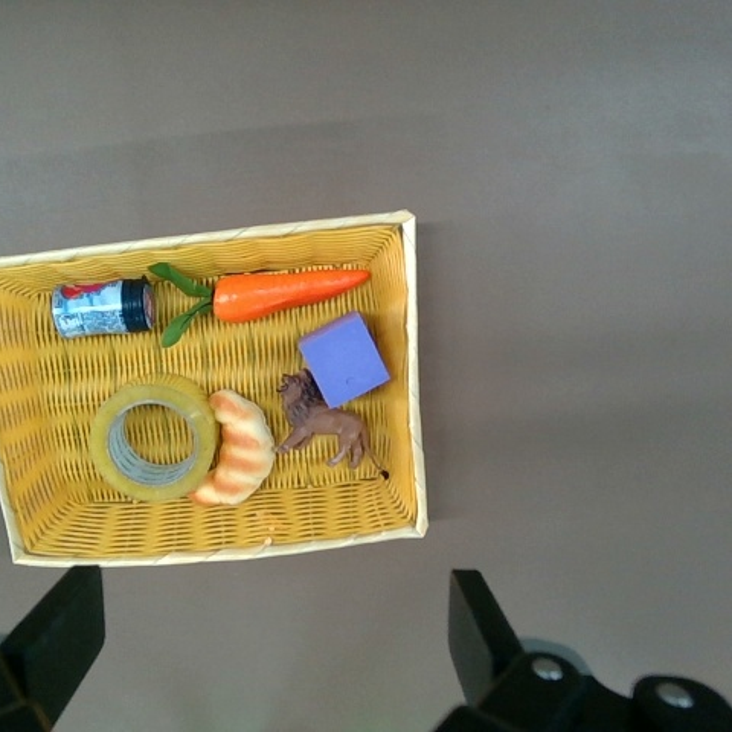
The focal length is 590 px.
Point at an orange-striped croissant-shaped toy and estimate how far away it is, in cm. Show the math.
Position in the image: (235, 447)
Endpoints: (229, 504), (247, 400)
Size in pixels = √((247 - 229)² + (504 - 400)²) = 106 px
True size ≈ 10.2 cm
Distance = focal length · true size / size in pixels = 590 · 10.2 / 106 = 56.8 cm
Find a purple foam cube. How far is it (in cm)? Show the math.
Position in the image: (345, 359)
Endpoints: (326, 325), (362, 396)
Size in pixels = √((362 - 326)² + (396 - 325)²) = 80 px
True size ≈ 6.8 cm
Distance = focal length · true size / size in pixels = 590 · 6.8 / 80 = 50.1 cm
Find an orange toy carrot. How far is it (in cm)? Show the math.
Position in the image: (287, 293)
Endpoints: (200, 299), (369, 274)
Size in pixels = √((369 - 200)² + (299 - 274)²) = 171 px
True size ≈ 15.6 cm
Distance = focal length · true size / size in pixels = 590 · 15.6 / 171 = 53.8 cm
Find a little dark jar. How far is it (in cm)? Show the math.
Position in the image: (104, 307)
Endpoints: (51, 312), (152, 304)
Size in pixels = √((152 - 51)² + (312 - 304)²) = 101 px
True size ≈ 8.6 cm
Distance = focal length · true size / size in pixels = 590 · 8.6 / 101 = 50.2 cm
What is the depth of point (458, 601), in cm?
13.6
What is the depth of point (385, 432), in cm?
56.4
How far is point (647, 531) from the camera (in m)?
0.61
